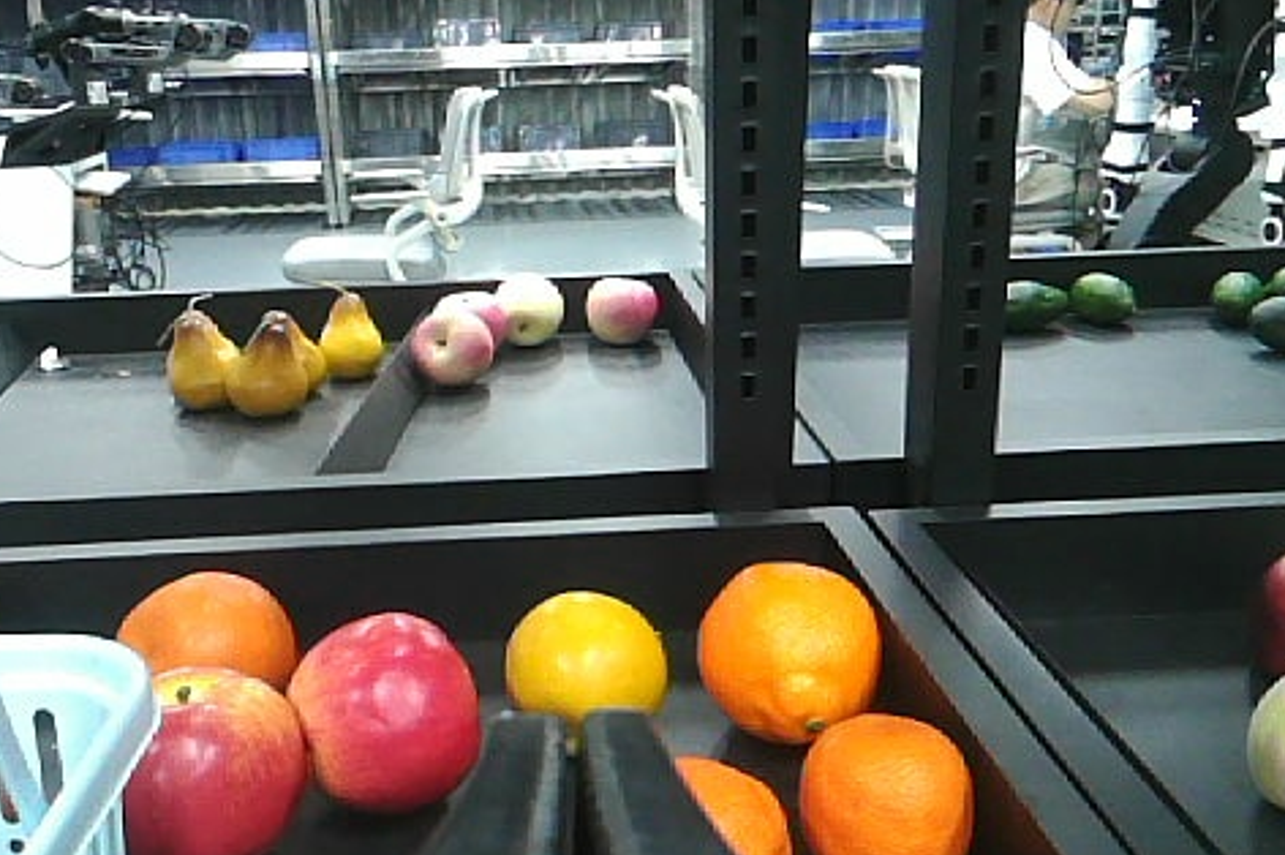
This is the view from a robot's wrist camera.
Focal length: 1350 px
[INFO] gripper opening for the apple @ (382, 690) (metres): 0.078
[INFO] the apple @ (382, 690) depth value (metres): 0.609
[INFO] the lemon @ (581, 654) depth value (metres): 0.654
